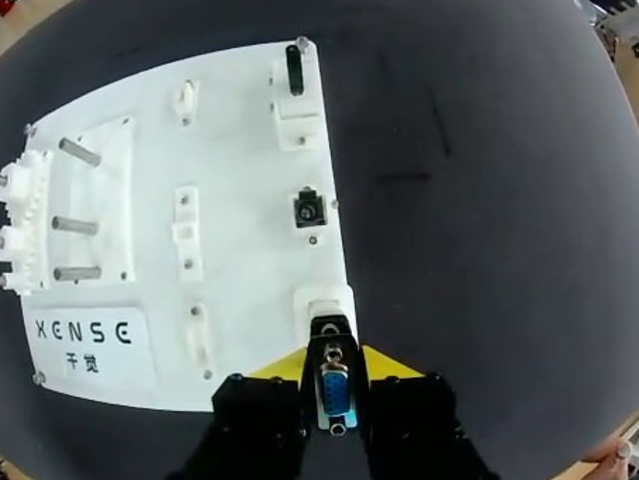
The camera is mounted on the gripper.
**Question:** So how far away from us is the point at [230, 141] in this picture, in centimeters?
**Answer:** Approximately 17.9cm.

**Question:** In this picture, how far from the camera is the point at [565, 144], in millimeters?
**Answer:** Roughly 199mm from the viewpoint.

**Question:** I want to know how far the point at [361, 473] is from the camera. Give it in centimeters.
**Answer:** About 17.4cm.

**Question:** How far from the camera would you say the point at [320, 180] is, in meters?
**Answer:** Approximately 0.179m.

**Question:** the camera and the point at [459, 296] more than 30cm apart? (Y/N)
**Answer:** N.

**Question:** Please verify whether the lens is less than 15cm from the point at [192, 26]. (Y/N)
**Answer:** N.

